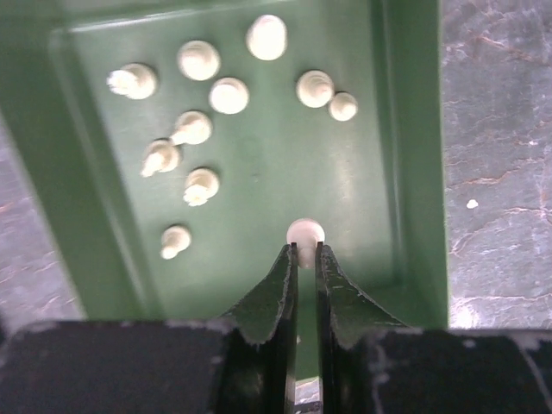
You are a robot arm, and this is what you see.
Input: What's the z-distance of pixel (x=172, y=304) from the camera (mm)? Return JSON.
Output: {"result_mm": 250}
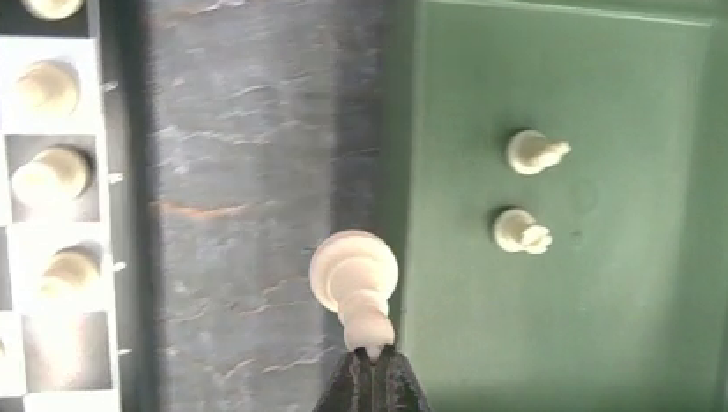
Input: What's the z-distance of pixel (x=697, y=319) from the camera (mm)? Return JSON.
Output: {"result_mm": 343}
